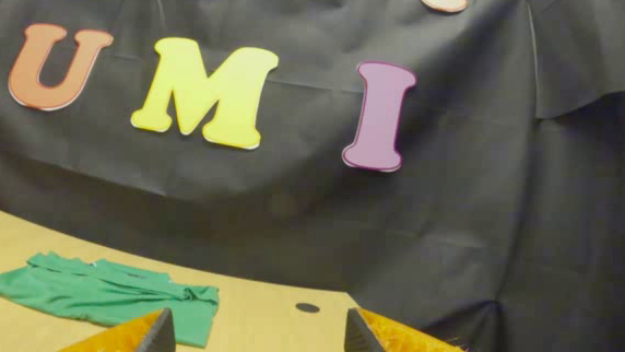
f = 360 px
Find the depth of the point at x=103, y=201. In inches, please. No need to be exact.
30
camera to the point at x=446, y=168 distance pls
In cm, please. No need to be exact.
87
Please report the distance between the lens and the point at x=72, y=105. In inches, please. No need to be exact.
30
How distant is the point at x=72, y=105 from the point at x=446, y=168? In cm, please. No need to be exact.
101
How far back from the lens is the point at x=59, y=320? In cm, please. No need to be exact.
38
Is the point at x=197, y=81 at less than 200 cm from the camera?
Yes
